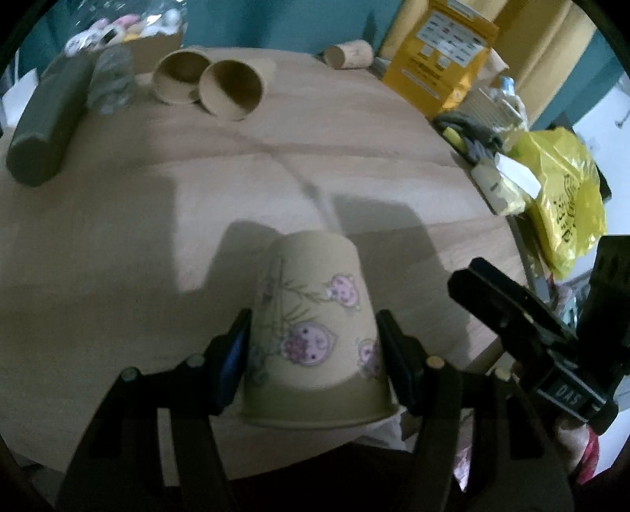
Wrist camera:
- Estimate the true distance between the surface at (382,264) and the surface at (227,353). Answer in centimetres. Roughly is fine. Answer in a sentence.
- Taking depth into account, the surface at (382,264) and the surface at (227,353) are 15 centimeters apart.
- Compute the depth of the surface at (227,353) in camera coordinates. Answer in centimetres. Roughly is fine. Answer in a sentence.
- From the viewpoint of this photo, the surface at (227,353) is 8 centimeters away.
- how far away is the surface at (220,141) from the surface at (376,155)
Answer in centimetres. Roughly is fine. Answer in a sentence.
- The actual distance between the surface at (376,155) and the surface at (220,141) is close to 18 centimeters.
